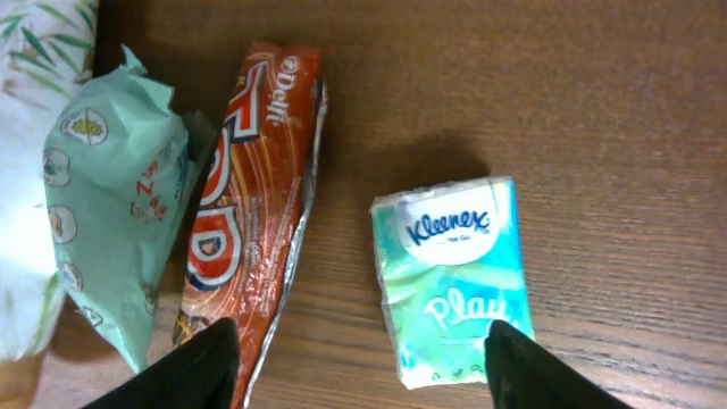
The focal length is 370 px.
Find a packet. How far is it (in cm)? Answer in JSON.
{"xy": [450, 270], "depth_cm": 13.0}
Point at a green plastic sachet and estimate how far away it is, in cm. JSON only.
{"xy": [119, 169], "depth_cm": 13.4}
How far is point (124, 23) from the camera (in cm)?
17.9
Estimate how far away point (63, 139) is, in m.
0.119
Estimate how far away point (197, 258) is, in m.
0.140
